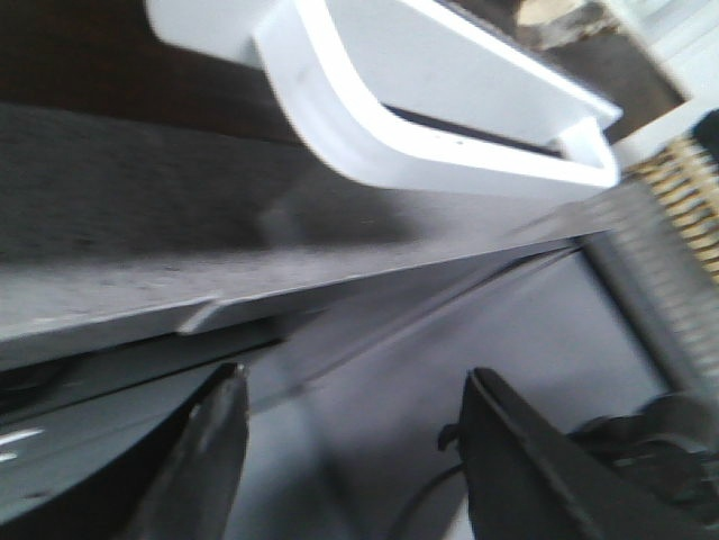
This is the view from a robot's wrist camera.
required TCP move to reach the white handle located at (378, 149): 0.4 centimetres to the right, then 5.3 centimetres up, then 0.2 centimetres forward.
